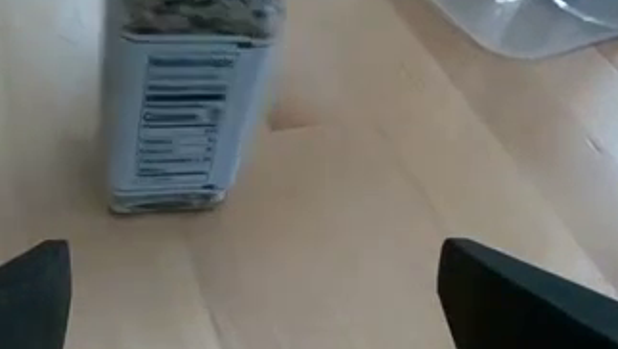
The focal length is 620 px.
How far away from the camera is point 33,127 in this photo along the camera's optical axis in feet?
0.74

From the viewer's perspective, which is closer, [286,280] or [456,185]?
[286,280]

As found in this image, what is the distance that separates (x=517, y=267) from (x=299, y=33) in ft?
0.70

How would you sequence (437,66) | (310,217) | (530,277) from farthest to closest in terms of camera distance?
(437,66) > (310,217) > (530,277)

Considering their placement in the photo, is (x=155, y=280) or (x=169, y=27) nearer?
(x=169, y=27)

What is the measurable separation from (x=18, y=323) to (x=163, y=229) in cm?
13.8

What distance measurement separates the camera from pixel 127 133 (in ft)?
0.59

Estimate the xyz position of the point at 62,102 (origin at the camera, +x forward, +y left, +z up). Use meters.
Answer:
(0.235, 0.098, 0.029)

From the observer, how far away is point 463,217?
0.24 m

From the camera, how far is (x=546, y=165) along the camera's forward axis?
0.27 m

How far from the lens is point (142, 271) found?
0.649 feet

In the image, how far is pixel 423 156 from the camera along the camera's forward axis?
0.26m

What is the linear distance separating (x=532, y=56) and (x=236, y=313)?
203 mm

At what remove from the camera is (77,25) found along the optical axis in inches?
10.49

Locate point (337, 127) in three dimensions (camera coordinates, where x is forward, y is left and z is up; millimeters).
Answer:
(260, -11, 19)

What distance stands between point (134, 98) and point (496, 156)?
159 millimetres

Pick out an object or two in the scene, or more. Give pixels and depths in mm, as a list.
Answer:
- jar (180, 46): 161 mm

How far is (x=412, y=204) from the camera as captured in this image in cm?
24.3
